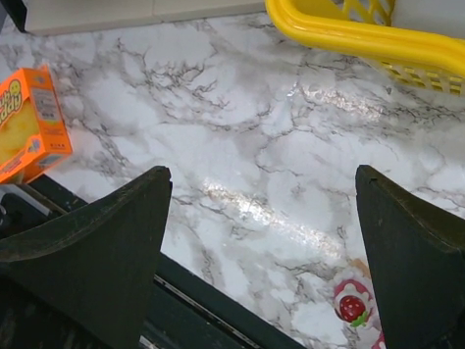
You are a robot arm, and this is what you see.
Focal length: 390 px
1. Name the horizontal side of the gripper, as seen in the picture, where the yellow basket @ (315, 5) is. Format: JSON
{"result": "right"}
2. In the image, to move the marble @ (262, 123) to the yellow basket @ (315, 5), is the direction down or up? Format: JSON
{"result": "up"}
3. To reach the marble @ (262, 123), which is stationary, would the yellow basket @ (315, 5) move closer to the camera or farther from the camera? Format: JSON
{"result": "farther"}
